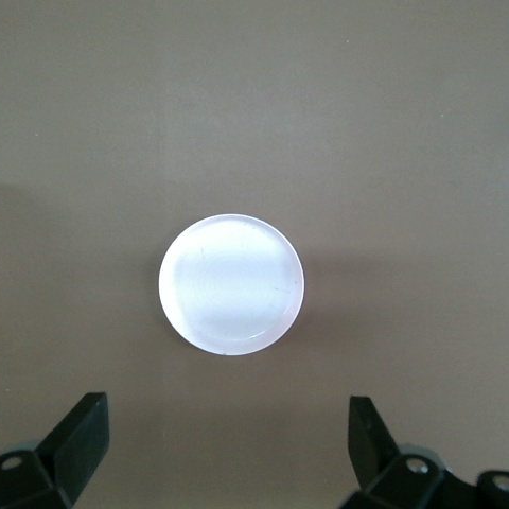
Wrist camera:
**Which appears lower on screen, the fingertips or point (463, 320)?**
the fingertips

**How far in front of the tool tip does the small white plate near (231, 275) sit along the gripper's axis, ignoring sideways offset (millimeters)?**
377

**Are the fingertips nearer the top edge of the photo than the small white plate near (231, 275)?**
no

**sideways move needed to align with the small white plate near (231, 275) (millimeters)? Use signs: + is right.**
-22

